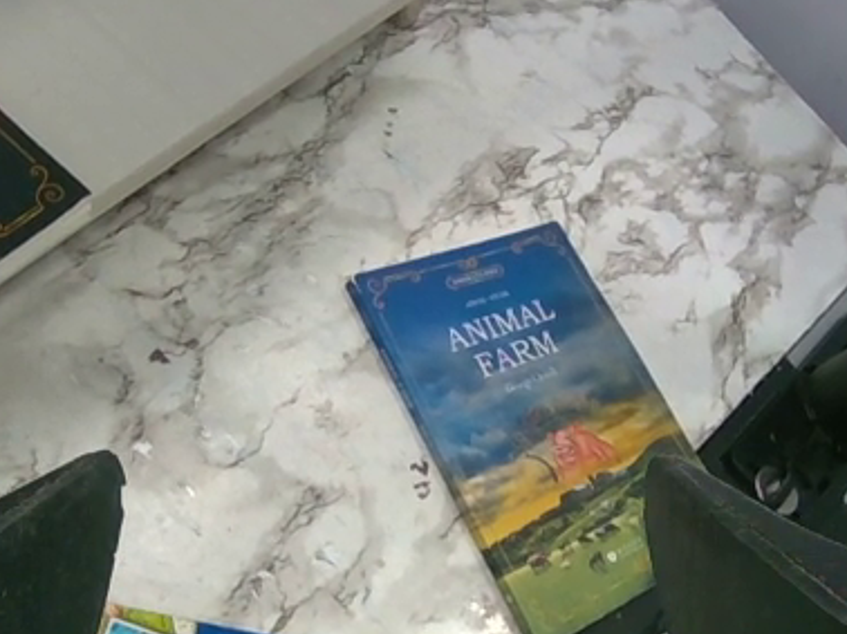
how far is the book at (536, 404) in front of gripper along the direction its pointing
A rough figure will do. Around 20 centimeters
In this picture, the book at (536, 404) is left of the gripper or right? Right
